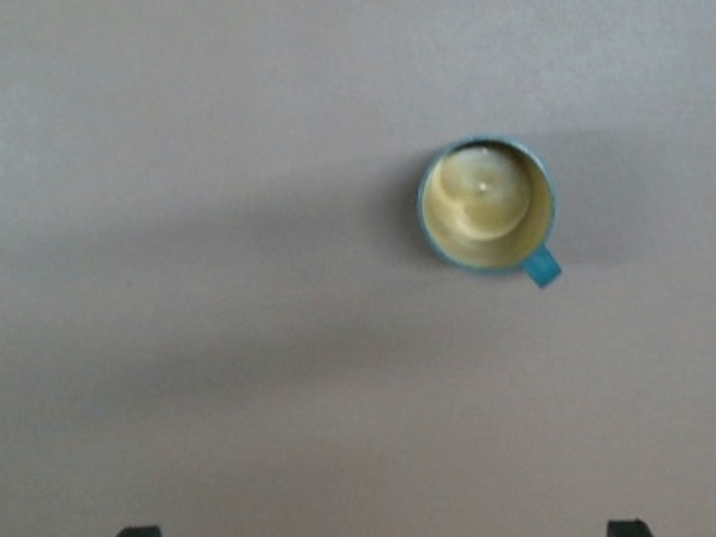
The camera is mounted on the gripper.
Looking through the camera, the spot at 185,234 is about 56.4 centimetres away.
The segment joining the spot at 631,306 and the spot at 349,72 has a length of 26.2 centimetres.
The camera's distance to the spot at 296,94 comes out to 53.1 centimetres.
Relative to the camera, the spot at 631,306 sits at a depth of 53.2 centimetres.
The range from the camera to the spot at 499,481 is 57.6 centimetres.
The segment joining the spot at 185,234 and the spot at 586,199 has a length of 29.0 centimetres.
